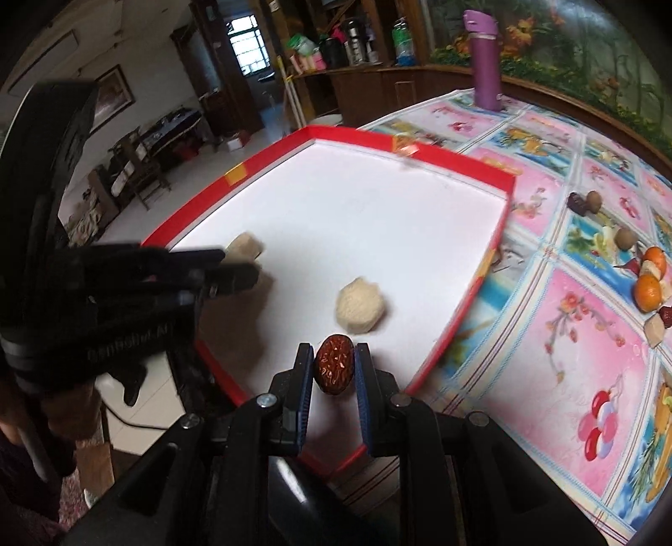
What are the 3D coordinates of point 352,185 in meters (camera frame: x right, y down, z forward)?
(0.019, -0.095, 0.238)

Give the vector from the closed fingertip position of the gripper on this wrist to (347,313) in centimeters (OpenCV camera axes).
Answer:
(0.6, -2.1, 0.3)

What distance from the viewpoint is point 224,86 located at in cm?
246.6

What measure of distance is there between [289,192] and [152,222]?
2.669 m

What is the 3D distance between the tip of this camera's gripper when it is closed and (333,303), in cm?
4.1

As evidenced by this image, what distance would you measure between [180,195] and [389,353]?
292.3 cm

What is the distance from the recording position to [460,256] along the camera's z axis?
164mm

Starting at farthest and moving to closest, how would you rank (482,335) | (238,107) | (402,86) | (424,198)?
(238,107), (402,86), (424,198), (482,335)

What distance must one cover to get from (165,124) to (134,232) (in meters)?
1.678

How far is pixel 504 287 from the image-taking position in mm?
145

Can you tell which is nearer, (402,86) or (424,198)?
(424,198)

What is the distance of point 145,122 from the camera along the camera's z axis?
9.247 ft

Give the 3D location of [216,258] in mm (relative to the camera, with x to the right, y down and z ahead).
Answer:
(-78, -17, 160)

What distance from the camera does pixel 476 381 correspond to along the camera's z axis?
11.6 cm

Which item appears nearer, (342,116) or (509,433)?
(509,433)

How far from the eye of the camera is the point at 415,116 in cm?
34.1

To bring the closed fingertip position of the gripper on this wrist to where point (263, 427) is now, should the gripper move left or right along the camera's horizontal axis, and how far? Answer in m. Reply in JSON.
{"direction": "left", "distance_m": 0.022}

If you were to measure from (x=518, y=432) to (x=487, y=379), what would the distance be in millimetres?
37

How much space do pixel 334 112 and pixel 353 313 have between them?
2.180 meters

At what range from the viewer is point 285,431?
2.61 inches

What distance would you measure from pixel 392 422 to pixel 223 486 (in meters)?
0.052

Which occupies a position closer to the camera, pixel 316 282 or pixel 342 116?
pixel 316 282

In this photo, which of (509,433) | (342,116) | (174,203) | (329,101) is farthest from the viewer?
(174,203)

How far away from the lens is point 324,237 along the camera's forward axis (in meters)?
0.201

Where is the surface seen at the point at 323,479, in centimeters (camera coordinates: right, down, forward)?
(-0.5, 9.1, 9.6)

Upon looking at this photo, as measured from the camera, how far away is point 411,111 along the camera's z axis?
0.351m

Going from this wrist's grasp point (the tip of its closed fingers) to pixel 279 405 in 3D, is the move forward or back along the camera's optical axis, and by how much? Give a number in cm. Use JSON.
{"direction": "back", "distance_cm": 5.5}
